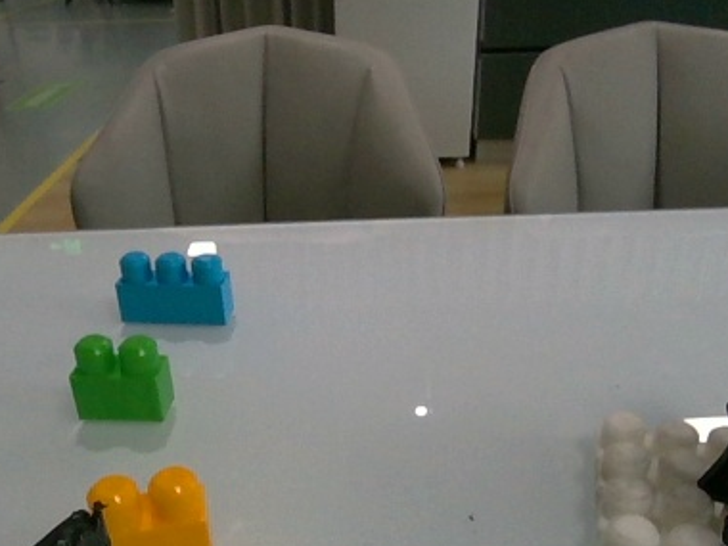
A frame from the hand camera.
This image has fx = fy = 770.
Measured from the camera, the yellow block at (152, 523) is 15.4 inches away.
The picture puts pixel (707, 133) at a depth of 42.1 inches.
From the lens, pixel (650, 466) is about 18.3 inches away.
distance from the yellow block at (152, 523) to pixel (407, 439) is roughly 7.7 inches
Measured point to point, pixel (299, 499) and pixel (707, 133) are 33.5 inches apart.
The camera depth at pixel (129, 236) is 34.9 inches.
